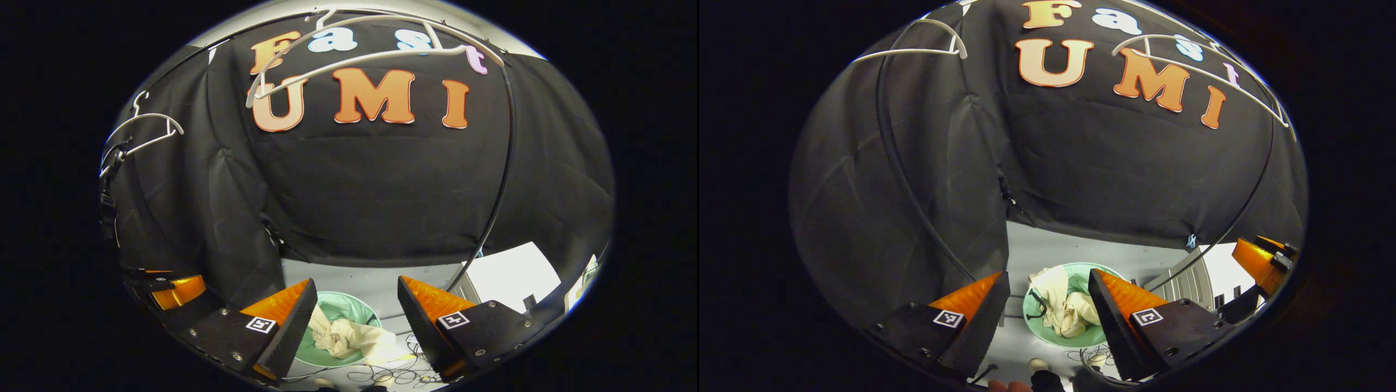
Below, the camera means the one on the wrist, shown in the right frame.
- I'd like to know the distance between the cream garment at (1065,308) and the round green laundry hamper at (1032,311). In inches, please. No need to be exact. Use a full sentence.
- The round green laundry hamper at (1032,311) lies at a distance from the cream garment at (1065,308) of about 10 inches.
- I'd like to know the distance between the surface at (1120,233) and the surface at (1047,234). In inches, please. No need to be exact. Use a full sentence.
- The surface at (1047,234) lies at a distance from the surface at (1120,233) of about 22 inches.
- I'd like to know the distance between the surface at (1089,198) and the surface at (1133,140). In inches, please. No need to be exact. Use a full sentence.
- The surface at (1133,140) lies at a distance from the surface at (1089,198) of about 19 inches.
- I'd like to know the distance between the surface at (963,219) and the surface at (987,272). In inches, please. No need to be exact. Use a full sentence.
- The surface at (987,272) lies at a distance from the surface at (963,219) of about 16 inches.
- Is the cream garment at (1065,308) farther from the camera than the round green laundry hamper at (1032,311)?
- yes
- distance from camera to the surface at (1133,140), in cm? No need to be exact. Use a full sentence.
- The distance from the camera to the surface at (1133,140) is 73 centimetres.
